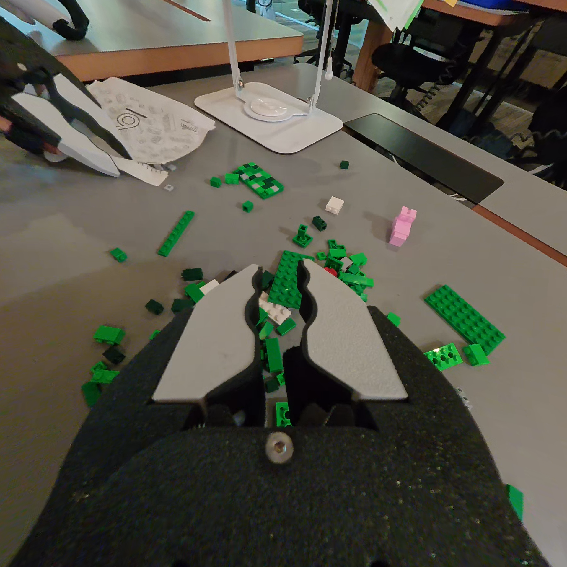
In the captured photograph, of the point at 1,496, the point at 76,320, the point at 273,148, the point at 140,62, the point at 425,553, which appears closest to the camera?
the point at 425,553

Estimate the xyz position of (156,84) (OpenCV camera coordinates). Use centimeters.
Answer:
(-24.2, -38.0, 45.3)

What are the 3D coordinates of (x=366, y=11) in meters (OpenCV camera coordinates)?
(0.487, -1.602, 1.403)

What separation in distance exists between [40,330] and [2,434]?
6.8 cm

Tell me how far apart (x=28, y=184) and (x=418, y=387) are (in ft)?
1.33

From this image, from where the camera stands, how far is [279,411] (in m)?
0.16

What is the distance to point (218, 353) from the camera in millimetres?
75

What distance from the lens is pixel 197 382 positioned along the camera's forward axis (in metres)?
0.07

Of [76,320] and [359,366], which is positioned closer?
[359,366]

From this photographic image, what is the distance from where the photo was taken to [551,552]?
13.8cm

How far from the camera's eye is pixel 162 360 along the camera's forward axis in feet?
0.24

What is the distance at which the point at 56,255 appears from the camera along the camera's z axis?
0.718 feet

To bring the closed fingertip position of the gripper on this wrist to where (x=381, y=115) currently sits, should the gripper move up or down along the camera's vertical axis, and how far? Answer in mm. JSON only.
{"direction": "up", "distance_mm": 308}

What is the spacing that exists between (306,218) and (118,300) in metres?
0.20

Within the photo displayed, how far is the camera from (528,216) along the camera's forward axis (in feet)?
1.04

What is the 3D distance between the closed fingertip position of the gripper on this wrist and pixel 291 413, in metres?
0.10

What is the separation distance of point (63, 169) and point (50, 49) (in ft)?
0.77

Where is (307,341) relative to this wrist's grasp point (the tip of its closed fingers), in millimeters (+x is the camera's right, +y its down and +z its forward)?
(9, 29, -65)

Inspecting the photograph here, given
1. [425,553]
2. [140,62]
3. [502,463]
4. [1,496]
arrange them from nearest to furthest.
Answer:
[425,553] → [1,496] → [502,463] → [140,62]

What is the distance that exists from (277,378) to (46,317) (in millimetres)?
187

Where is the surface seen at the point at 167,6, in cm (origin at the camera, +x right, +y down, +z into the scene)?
(-28.5, -68.4, 58.7)

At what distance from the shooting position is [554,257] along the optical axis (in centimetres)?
27.9

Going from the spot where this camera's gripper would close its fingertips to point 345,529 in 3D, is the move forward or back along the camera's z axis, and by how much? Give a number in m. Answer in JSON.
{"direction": "back", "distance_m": 0.104}

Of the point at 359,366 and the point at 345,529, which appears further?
the point at 359,366

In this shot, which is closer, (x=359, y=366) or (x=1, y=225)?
(x=359, y=366)

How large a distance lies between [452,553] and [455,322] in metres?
0.22

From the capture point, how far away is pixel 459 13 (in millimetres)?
1056
